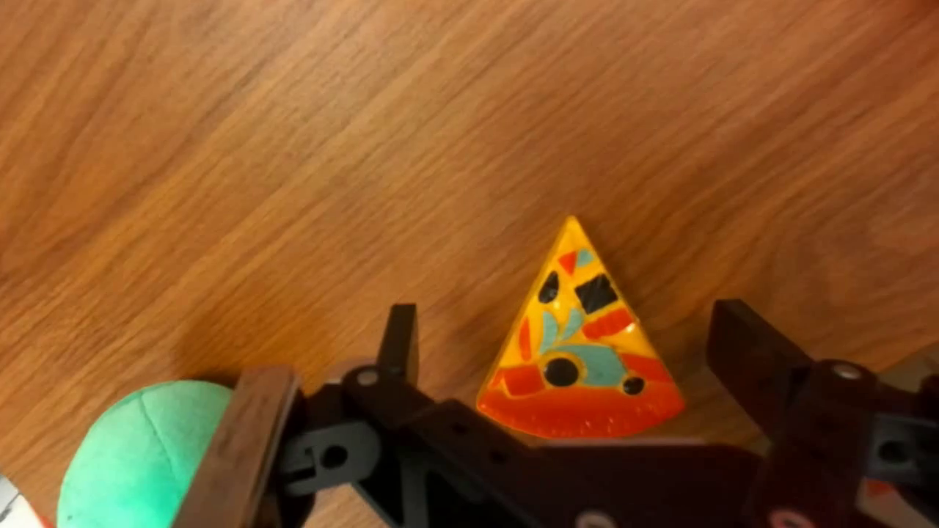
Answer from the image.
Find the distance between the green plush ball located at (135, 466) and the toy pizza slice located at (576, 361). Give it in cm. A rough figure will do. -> 13 cm.
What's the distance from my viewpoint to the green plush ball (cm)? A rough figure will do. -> 16 cm.
